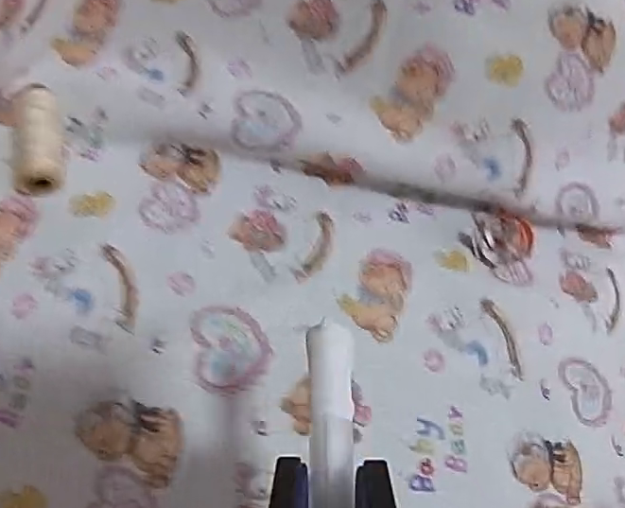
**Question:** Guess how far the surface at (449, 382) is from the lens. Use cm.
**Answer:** 23.1 centimetres

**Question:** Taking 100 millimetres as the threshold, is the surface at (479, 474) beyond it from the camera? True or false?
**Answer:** true

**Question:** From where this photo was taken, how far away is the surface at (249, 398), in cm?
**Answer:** 20.5 centimetres

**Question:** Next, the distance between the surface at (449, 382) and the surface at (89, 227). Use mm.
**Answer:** 164 millimetres

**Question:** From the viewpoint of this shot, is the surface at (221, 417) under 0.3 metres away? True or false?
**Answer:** true

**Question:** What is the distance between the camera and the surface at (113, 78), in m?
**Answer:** 0.261 metres

